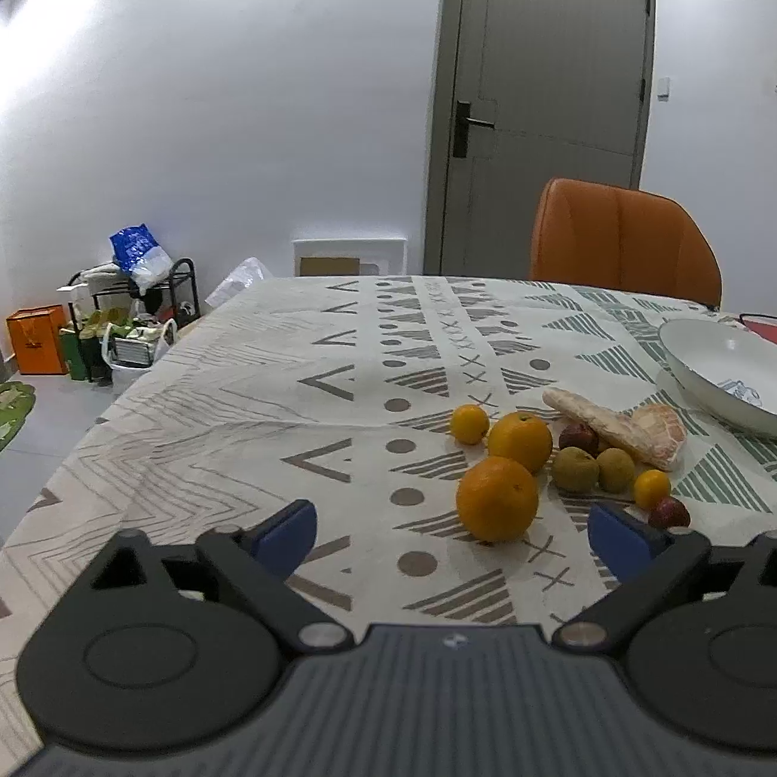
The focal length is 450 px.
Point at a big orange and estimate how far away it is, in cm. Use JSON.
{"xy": [495, 500], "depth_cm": 20.1}
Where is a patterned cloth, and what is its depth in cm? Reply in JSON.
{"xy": [320, 389], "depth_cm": 31.8}
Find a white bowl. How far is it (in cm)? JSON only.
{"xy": [742, 376], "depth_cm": 40.0}
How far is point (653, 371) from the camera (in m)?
0.40
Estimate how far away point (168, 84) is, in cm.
117.7
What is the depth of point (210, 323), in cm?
42.4
